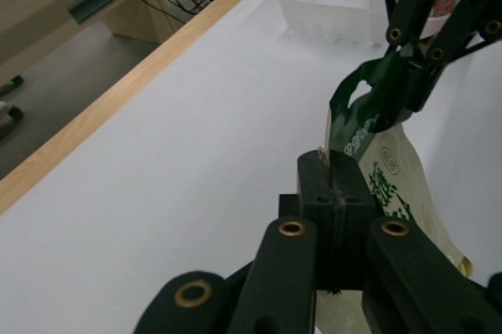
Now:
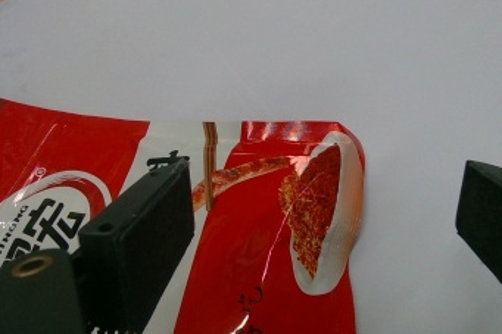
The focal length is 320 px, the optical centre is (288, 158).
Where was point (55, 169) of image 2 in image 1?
out of view
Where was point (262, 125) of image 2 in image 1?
out of view
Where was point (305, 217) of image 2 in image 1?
out of view
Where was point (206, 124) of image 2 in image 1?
out of view
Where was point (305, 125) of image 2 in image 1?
out of view
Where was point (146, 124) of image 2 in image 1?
out of view
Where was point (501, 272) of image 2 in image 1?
on the gripper
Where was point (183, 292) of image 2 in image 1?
out of view
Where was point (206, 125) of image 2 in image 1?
out of view
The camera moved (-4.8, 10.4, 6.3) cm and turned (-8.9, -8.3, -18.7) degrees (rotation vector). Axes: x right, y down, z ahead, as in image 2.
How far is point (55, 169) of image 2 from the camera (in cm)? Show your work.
Match in image 1: out of view, so can't triangulate
Estimated depth: about 16.9 cm
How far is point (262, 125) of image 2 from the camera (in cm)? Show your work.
Match in image 1: out of view, so can't triangulate
Estimated depth: about 16.2 cm
